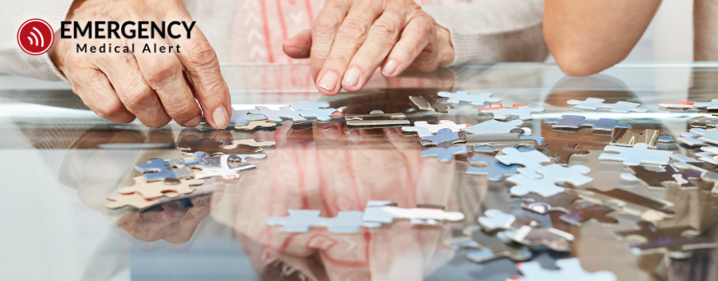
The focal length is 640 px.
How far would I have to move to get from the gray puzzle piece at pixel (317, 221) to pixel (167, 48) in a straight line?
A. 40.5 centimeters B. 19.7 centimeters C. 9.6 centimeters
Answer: B. 19.7 centimeters
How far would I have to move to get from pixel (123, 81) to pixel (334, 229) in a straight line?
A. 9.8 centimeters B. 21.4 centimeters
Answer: B. 21.4 centimeters
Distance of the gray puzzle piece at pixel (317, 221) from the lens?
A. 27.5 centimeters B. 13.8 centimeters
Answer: A. 27.5 centimeters
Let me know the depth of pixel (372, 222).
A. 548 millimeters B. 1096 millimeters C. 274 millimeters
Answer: C. 274 millimeters
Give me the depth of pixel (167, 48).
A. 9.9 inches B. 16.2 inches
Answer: B. 16.2 inches
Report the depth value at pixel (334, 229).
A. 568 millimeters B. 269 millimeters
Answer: B. 269 millimeters
